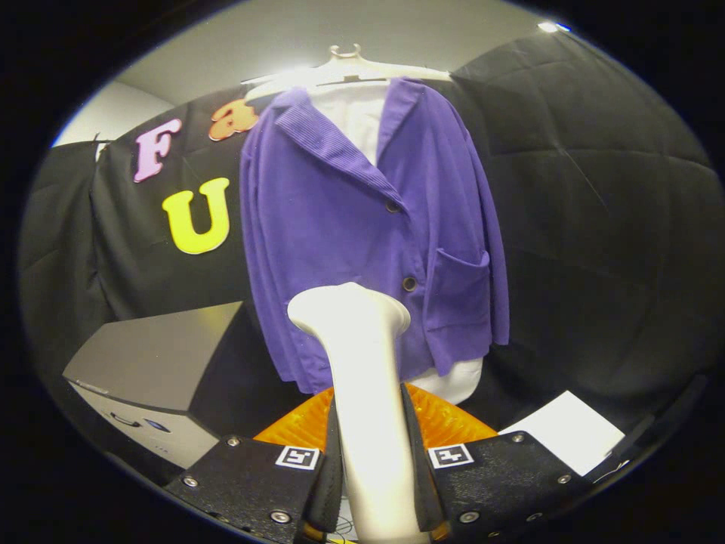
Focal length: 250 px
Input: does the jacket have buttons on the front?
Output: yes, it does
Input: Estimate, in the real 3D scene, the distance from the white garment steamer seen at 363,377 to the purple corduroy jacket seen at 353,227.
Output: 24.9 cm
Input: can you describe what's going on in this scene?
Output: a gripper is holding a white handheld tool with a wide head in front of a purple jacket on a hanger. behind it is a black cloth backdrop with a few colorful letters on it, and a grey and black boxy object sits off to the left.
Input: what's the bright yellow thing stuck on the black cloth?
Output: it's a yellow letter u.
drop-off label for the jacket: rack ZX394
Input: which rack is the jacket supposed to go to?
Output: the jacket should go to rack ZX394.
